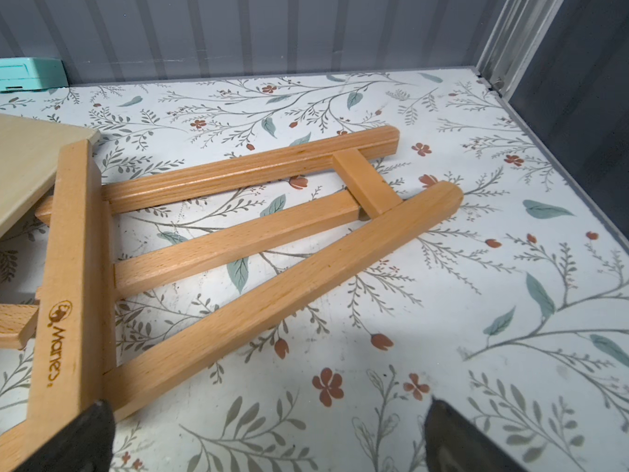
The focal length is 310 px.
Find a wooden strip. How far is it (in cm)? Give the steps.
Position in the image: (195, 255)
Opposite edges: (115, 282), (358, 204)
Apparent span = √((358 - 115)² + (282 - 204)²) = 255 px
True span ≈ 16.8 cm
Depth = focal length · true span / apparent span = 310 · 16.8 / 255 = 20.4 cm
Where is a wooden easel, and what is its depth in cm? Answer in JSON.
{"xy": [77, 374], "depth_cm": 12.7}
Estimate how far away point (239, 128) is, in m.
0.313
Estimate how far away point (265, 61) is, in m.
0.391
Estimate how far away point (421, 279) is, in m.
0.200
